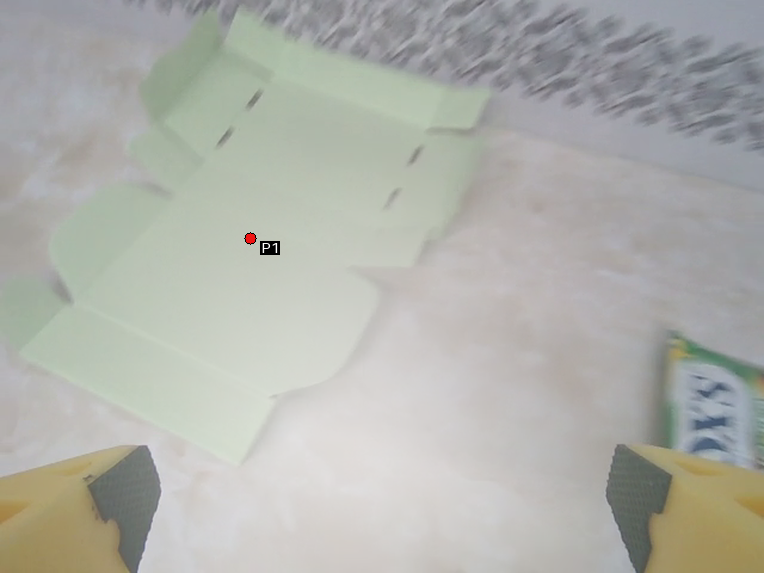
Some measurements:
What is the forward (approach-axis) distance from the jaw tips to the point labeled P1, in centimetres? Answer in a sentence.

Counting only the direction the gripper points, the point labeled P1 is ahead of the jaw tips by 24 cm.

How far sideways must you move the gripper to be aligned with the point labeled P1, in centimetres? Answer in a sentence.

Measured sideways from the fingers, the position of the point labeled P1 is 9 cm left.

